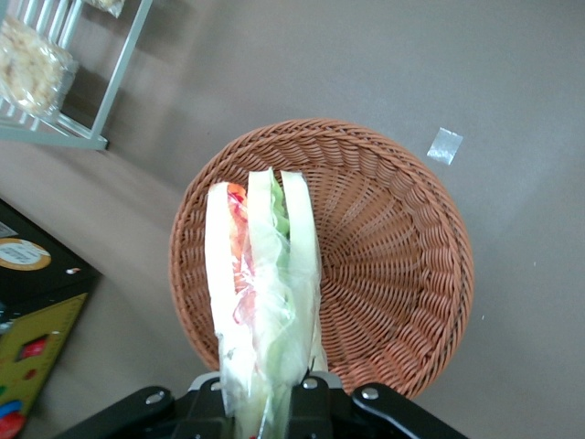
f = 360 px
In the actual world, point (75, 373) is how far from the sandwich at (260, 283) in m? Number only. Answer "absent" if you can't see it.

0.492

What's the straight distance from point (34, 141) over to point (157, 324) in m? Number only.

0.245

